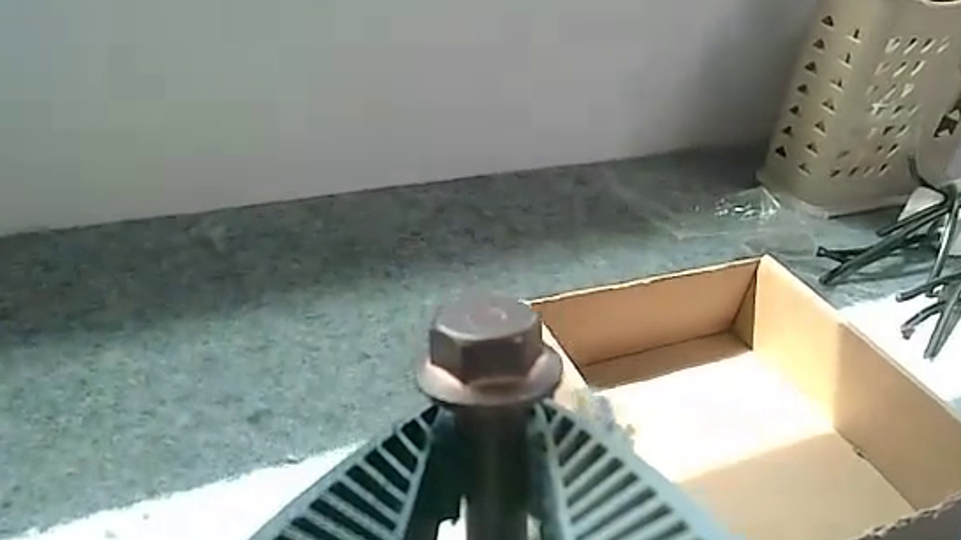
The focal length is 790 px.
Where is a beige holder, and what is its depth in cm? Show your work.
Location: (891, 71)
Endpoints: (849, 213), (930, 0)
Apparent size = sqrt((930 - 849)^2 + (213 - 0)^2) = 228 px
Actual size: about 17.4 cm
Depth = focal length * actual size / apparent size = 790 * 17.4 / 228 = 60.3 cm
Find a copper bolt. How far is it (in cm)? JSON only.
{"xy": [488, 359], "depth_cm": 10.9}
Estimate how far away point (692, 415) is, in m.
0.426
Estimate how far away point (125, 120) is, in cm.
48.4
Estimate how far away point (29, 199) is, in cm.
48.3
